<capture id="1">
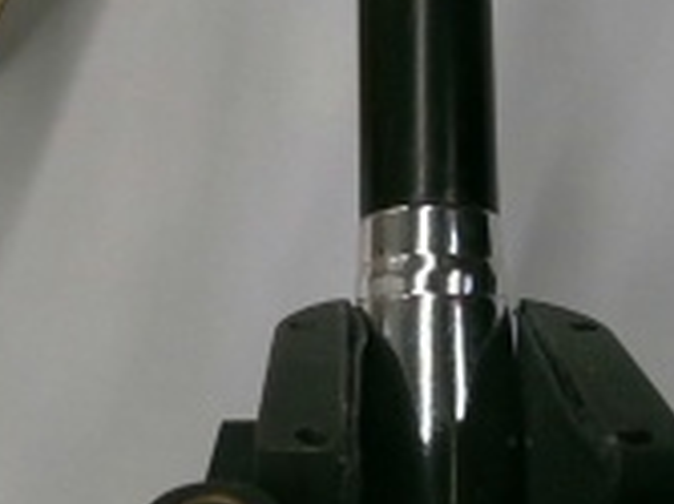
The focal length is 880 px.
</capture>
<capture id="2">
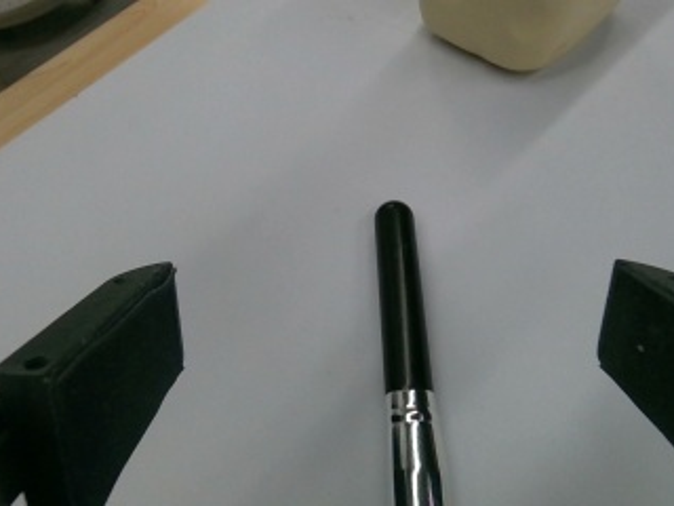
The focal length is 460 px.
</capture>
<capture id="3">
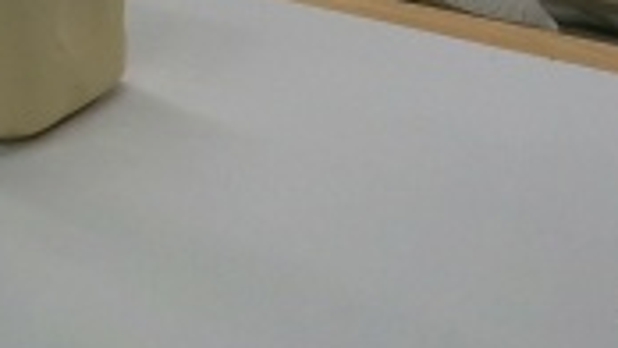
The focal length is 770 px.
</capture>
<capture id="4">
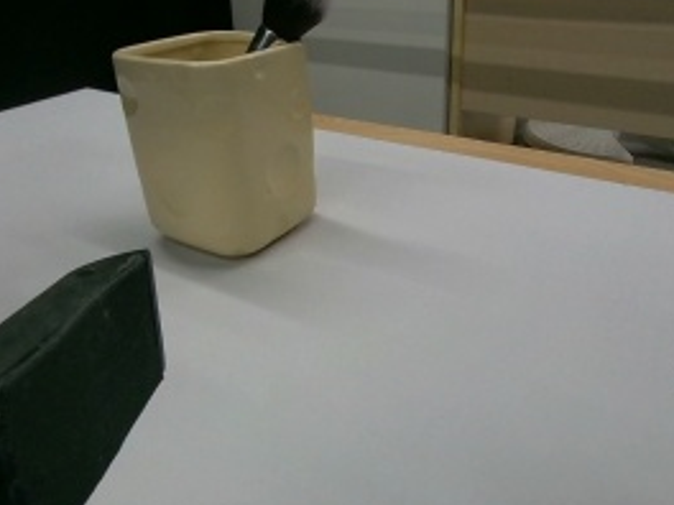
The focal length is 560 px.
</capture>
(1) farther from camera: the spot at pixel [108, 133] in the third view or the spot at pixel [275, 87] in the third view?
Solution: spot at pixel [275, 87] in the third view
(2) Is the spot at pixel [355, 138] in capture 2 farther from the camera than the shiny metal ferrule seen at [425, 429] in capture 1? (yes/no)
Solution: Yes
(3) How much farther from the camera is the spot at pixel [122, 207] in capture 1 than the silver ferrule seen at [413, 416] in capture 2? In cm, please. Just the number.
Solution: 5.0
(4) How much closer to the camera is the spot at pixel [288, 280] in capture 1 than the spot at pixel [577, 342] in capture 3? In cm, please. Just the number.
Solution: 4.1
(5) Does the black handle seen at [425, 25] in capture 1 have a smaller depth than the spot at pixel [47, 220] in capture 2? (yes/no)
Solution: Yes
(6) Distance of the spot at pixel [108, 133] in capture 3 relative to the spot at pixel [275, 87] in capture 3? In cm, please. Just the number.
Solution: 8.3
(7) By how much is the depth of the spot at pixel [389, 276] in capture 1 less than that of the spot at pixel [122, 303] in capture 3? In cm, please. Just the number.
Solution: 13.7
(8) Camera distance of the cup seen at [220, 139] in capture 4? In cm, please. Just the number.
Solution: 27.3
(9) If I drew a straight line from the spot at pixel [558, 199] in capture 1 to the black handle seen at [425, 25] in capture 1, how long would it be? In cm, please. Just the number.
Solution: 10.0
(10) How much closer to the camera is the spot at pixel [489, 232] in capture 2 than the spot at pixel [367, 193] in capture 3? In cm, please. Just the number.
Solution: 9.5
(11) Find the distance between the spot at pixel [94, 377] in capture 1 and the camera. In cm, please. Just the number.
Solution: 19.1
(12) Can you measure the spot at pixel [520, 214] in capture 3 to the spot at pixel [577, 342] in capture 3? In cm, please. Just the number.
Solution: 6.2
